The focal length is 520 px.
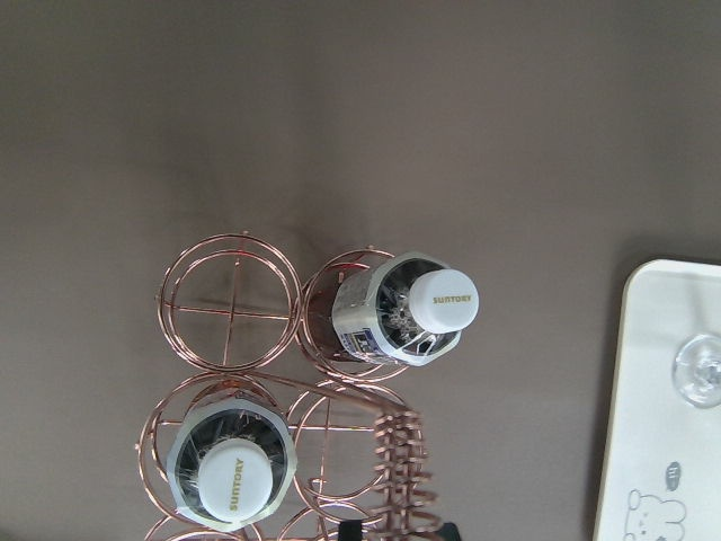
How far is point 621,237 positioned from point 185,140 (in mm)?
395

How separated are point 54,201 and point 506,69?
1.306ft

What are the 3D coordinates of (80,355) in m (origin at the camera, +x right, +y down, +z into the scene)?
(-0.228, 0.067, 0.426)

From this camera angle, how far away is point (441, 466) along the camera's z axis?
0.46 meters

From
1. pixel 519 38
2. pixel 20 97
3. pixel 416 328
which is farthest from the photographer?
pixel 519 38

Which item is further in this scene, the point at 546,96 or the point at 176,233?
the point at 546,96

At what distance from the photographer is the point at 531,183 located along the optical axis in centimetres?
47.0

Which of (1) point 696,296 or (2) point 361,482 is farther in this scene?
(1) point 696,296

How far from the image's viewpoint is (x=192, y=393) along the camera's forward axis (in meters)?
0.44

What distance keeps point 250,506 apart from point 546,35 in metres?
0.45

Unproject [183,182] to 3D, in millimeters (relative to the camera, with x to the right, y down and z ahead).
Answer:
(-147, -76, 434)

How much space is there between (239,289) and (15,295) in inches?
6.95

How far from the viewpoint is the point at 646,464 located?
486 millimetres

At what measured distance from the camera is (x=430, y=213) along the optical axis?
45.9cm

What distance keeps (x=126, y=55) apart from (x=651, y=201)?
0.48 meters

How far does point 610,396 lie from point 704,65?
1.056ft

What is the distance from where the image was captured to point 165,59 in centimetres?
43.0

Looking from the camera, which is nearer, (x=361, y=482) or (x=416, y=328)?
(x=416, y=328)

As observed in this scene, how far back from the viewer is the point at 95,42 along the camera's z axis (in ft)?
1.39

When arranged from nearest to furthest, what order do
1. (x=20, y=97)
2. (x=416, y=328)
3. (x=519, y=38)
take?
(x=416, y=328)
(x=20, y=97)
(x=519, y=38)

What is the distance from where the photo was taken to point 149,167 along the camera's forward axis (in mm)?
430

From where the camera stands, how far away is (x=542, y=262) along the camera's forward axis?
47.2cm

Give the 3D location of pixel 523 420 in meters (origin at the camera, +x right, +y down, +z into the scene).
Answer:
(0.146, 0.133, 0.473)
